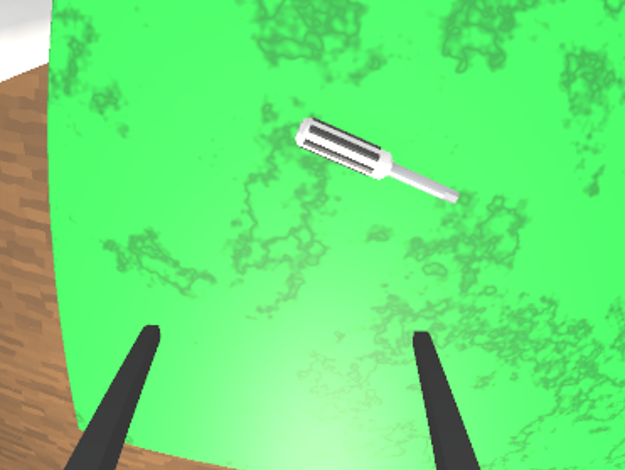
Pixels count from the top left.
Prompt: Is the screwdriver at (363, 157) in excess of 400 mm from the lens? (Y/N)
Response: N

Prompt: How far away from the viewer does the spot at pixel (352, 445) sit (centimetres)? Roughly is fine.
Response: Approximately 45 cm

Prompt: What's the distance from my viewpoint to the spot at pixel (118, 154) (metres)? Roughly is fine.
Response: Approximately 0.32 m

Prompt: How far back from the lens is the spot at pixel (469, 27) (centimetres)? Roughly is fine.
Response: Approximately 27 cm

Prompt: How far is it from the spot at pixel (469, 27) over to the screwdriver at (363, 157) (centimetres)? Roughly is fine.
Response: Approximately 10 cm

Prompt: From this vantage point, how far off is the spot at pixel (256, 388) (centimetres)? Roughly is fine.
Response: Approximately 42 cm

